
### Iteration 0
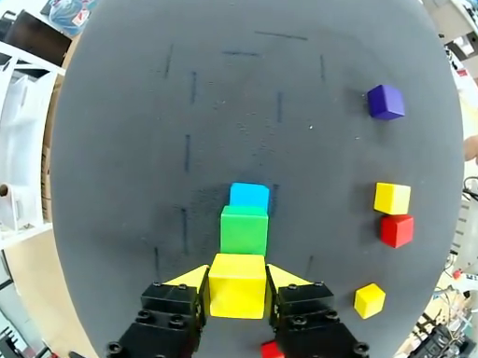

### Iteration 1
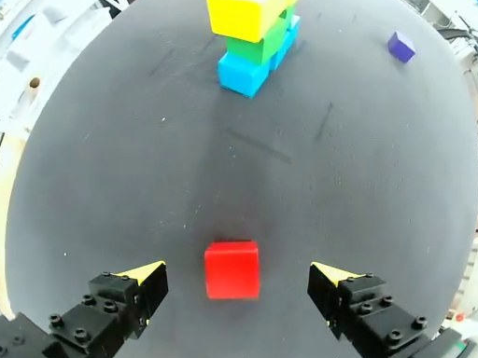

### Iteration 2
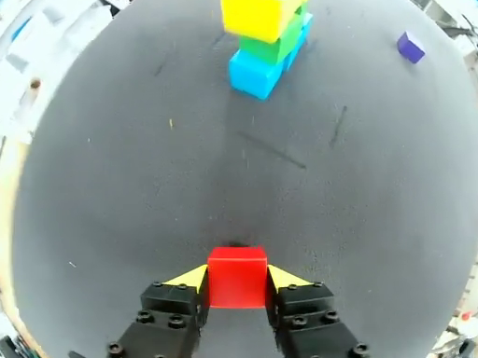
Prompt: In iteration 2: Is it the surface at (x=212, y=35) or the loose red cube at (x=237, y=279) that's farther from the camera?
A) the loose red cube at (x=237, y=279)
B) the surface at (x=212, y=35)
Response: B

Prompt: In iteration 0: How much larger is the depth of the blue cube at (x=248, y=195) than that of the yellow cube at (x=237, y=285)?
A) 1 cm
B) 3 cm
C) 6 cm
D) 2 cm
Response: C

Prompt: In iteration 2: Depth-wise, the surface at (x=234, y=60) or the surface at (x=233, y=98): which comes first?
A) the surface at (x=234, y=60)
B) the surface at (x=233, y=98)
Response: A

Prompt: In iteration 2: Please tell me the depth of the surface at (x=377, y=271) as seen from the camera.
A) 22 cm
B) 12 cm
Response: B

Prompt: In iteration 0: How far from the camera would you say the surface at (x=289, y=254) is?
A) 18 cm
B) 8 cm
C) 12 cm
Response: A

